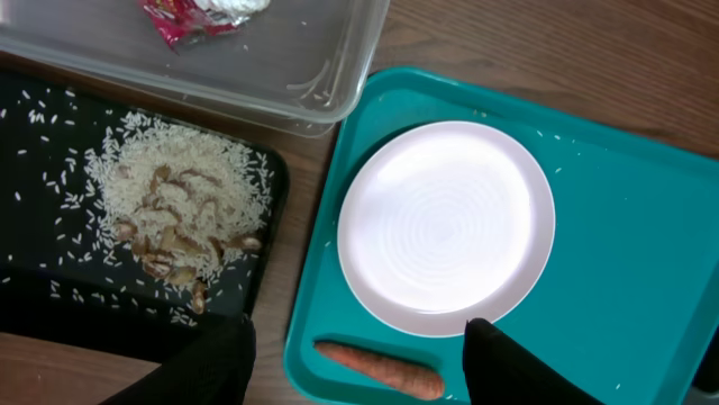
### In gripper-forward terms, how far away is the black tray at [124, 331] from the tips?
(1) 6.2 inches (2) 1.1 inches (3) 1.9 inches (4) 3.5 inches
1

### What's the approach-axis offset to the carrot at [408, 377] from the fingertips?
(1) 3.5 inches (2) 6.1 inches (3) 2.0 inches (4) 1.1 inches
2

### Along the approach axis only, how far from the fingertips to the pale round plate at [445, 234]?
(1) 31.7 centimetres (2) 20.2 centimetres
2

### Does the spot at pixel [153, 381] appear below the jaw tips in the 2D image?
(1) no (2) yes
2

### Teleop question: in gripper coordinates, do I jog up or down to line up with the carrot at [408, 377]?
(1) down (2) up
1

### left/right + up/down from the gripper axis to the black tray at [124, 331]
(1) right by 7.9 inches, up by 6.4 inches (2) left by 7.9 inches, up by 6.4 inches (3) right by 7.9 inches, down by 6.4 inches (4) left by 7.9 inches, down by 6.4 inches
4

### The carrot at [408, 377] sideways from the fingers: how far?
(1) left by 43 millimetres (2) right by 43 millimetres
2

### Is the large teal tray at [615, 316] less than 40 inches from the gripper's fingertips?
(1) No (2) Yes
2

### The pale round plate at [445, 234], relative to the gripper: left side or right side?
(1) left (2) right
2

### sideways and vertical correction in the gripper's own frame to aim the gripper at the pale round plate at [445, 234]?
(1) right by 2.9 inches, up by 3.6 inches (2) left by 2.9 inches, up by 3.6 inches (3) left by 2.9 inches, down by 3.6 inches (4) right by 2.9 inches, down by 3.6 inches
4

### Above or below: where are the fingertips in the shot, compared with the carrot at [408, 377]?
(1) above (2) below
1

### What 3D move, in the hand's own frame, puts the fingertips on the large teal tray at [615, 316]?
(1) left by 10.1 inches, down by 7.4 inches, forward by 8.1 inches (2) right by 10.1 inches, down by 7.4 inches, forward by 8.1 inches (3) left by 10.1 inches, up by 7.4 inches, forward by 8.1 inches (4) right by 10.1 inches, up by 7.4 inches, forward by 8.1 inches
2

